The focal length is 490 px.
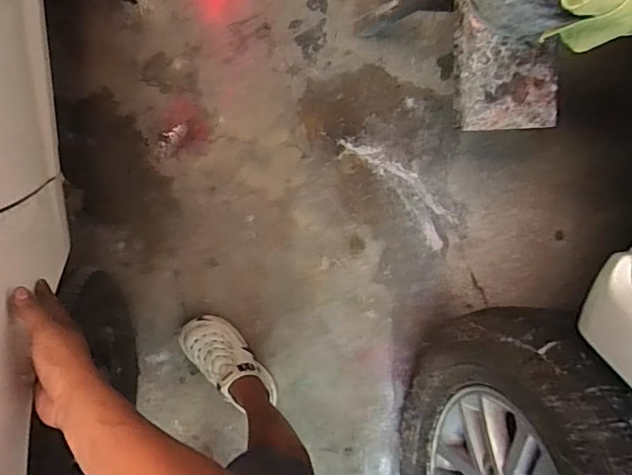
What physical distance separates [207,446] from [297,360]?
319mm

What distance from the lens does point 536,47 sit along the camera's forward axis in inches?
33.76

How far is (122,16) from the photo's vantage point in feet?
3.449

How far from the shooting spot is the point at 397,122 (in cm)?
122.9

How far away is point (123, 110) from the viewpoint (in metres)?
1.097

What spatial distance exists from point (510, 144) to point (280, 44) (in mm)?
602

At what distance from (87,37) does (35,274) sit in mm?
710

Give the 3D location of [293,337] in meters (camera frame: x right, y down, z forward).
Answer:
(-0.064, 0.248, 1.248)

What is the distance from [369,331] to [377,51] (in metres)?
0.689

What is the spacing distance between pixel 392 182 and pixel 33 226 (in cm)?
87.0

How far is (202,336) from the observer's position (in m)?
1.150

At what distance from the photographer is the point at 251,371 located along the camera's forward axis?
1177 millimetres

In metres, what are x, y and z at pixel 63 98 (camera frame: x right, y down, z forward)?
(-0.590, -0.323, 1.047)

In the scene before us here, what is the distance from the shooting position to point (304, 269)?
1232 mm

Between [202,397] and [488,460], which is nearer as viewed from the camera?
[488,460]

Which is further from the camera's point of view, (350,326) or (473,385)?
(350,326)

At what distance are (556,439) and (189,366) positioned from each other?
0.770 m

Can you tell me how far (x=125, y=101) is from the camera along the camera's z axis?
3.600 feet

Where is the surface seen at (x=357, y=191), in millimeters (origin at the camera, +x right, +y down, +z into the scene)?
(92, -115, 1228)

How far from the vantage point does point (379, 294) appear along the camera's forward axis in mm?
1280

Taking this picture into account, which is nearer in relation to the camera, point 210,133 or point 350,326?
point 210,133
